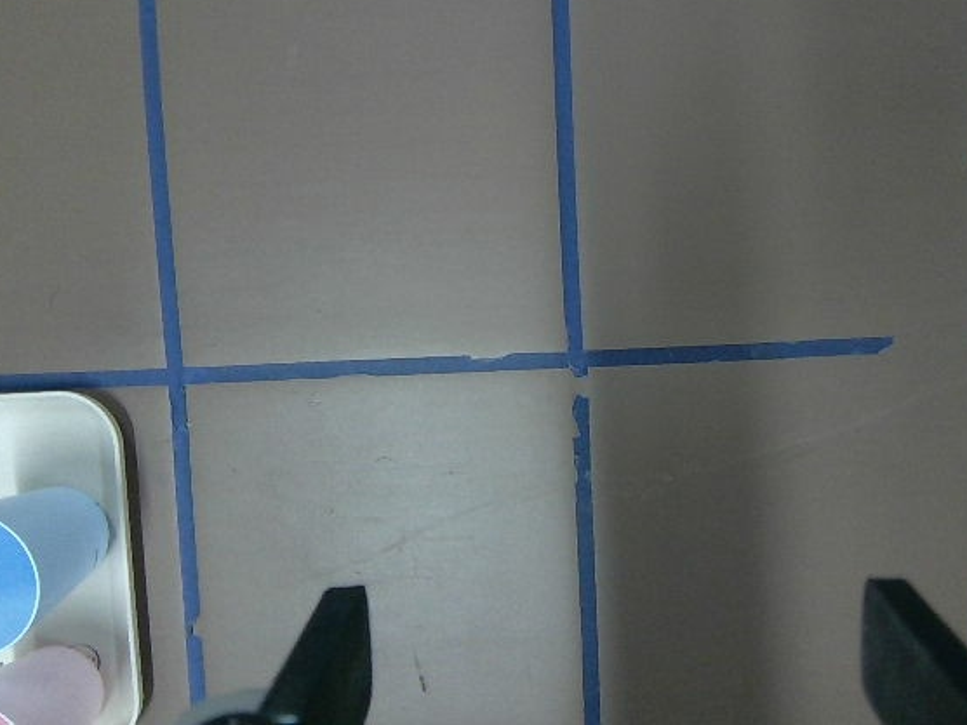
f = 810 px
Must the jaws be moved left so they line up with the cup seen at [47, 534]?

Yes.

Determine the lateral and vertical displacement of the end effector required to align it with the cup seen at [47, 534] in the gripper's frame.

You'd move 28.0 cm left and 9.0 cm down.

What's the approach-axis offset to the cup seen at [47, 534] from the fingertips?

Around 25.4 cm forward.

